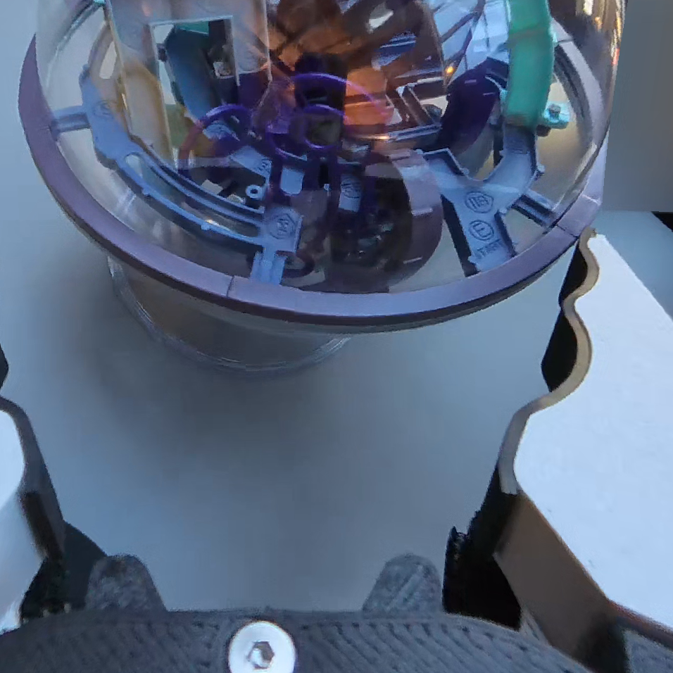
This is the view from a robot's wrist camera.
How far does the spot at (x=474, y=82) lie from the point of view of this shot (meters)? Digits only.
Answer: 0.116
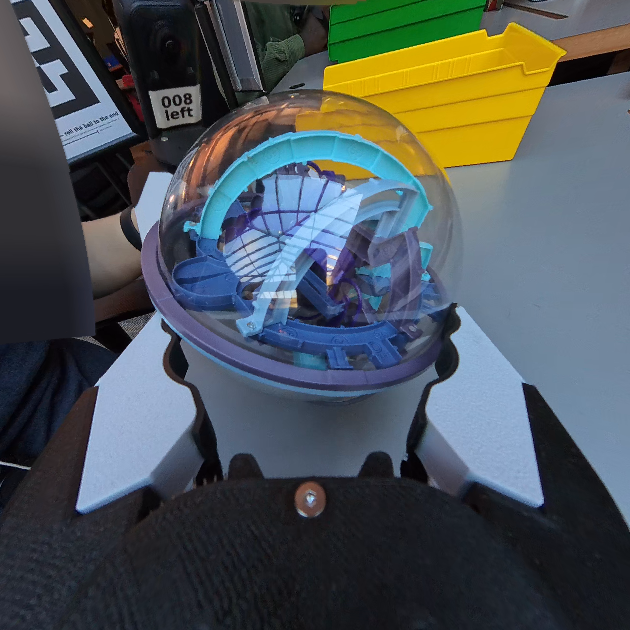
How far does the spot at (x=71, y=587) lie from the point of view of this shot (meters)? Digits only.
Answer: 0.043
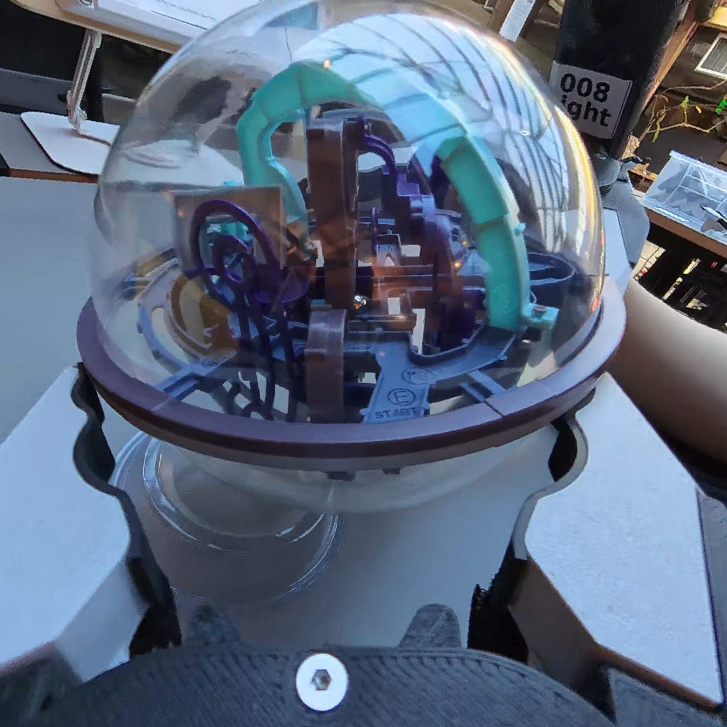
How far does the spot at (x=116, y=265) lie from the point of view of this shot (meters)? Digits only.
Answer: 0.104
